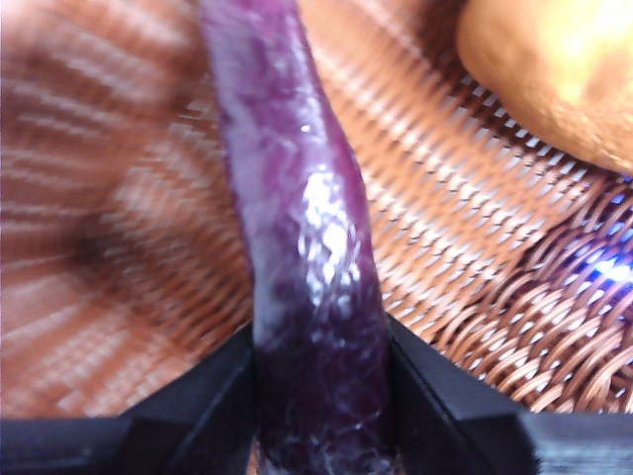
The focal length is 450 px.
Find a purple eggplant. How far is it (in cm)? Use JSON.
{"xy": [319, 327], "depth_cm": 9.3}
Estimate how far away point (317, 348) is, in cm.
9.3
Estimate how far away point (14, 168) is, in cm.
15.0
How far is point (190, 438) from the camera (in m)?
0.062
